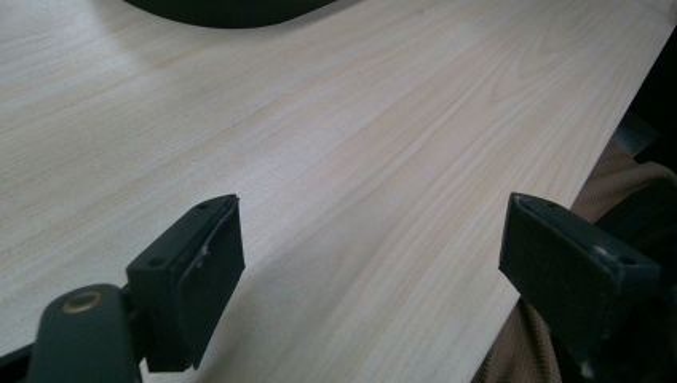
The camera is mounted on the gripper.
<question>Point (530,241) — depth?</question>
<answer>8.2 centimeters</answer>
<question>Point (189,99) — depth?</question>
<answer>15.8 centimeters</answer>
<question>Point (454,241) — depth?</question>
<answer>16.0 centimeters</answer>
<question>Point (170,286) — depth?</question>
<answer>6.4 centimeters</answer>
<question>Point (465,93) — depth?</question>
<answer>21.1 centimeters</answer>
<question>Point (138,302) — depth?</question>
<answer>6.5 centimeters</answer>
